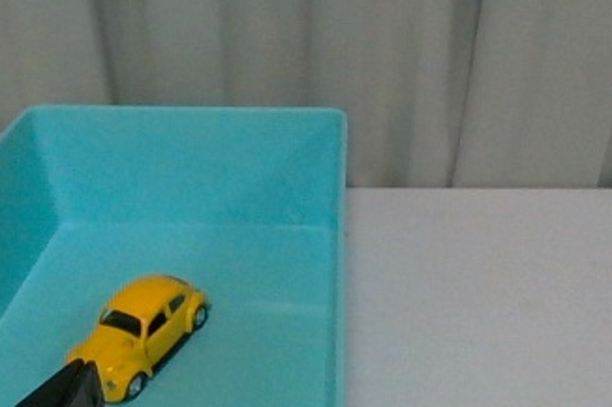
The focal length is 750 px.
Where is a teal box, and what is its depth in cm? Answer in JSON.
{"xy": [89, 197], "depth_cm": 57.1}
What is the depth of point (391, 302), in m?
0.52
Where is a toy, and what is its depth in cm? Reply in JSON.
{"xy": [156, 310], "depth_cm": 43.5}
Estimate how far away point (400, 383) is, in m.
0.45
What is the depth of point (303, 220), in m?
0.58
